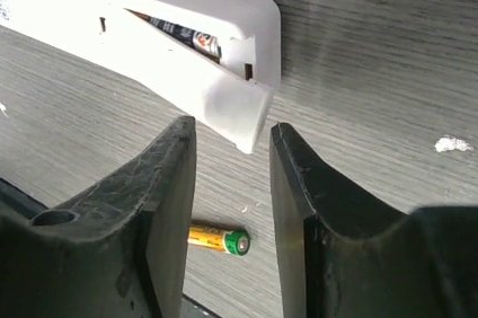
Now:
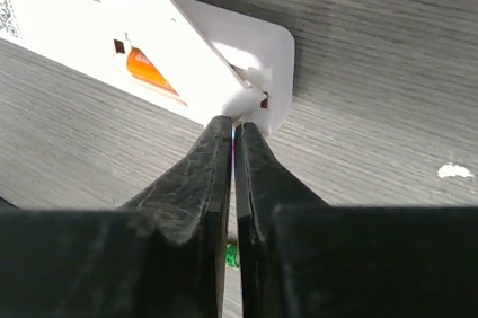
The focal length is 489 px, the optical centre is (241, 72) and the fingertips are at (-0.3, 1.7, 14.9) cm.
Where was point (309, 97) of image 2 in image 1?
[297, 70]
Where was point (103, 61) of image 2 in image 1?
[90, 41]
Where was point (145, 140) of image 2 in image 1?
[144, 124]
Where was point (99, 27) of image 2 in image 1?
[84, 5]
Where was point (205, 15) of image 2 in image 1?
out of view
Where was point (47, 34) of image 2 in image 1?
[36, 15]
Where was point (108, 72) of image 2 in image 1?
[95, 51]
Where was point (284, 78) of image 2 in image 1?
[270, 50]
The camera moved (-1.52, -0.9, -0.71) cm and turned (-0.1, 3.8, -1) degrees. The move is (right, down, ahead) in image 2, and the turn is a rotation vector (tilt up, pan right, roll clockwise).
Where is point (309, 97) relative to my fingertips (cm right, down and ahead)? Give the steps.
Match in image 1: (297, 70)
Lens distortion: small
Corrected for the turn = (297, 70) rotated by (0.1, -3.8, 1) degrees = (264, 70)
Disparity in x = 264 - 309 = -45 px
Pixels from centre = 264 - 241 = 23 px
Depth = (focal length * move right - pixels from centre * move ahead) / disparity = (489 * (-1.52) - 23 * (-0.71)) / (-45) = (-743.28 - (-16.33)) / (-45) = -726.95 / (-45) = 16.2 cm
Right of the camera = (x - centre x) * depth / focal length = (309 - 241) * 16.2 / 489 = 2.3 cm
Down from the camera = (y - centre y) * depth / focal length = (97 - 72) * 16.2 / 489 = 0.8 cm
From the fingertips = (right, down, depth) - fingertips = (2.3, 0.8, 16.2) - (-0.3, 1.7, 14.9) = (2.6, -0.9, 1.3) cm
Would closing now pinch that exact spot? maybe
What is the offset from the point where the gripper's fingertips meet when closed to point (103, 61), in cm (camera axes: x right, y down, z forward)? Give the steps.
Match in image 1: (90, 41)
Lens distortion: small
Corrected for the turn = (90, 41) rotated by (0.1, -3.8, 1) degrees = (54, 36)
Disparity in x = 54 - 103 = -49 px
Pixels from centre = 54 - 241 = -187 px
Depth = (focal length * move right - pixels from centre * move ahead) / disparity = (489 * (-1.52) - (-187) * (-0.71)) / (-49) = (-743.28 - 132.77) / (-49) = -876.05 / (-49) = 17.9 cm
Right of the camera = (x - centre x) * depth / focal length = (103 - 241) * 17.9 / 489 = -5.1 cm
Down from the camera = (y - centre y) * depth / focal length = (61 - 72) * 17.9 / 489 = -0.4 cm
From the fingertips = (right, down, depth) - fingertips = (-5.1, -0.4, 17.9) - (-0.3, 1.7, 14.9) = (-4.8, -2.1, 3.0) cm
Would closing now pinch that exact spot? no
